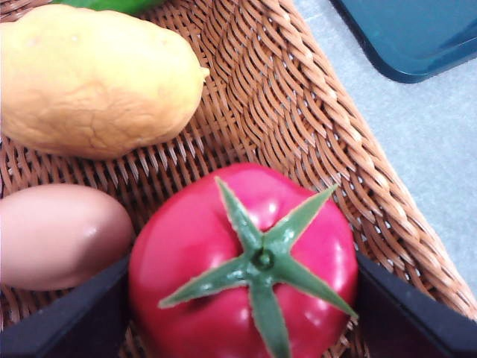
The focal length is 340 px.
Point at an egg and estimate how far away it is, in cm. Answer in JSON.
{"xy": [52, 235], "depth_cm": 13.4}
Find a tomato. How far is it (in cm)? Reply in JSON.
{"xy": [246, 269], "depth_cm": 10.1}
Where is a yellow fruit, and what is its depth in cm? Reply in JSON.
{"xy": [90, 78], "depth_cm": 13.3}
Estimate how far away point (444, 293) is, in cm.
12.1
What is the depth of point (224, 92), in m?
0.200
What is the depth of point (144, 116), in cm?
14.3
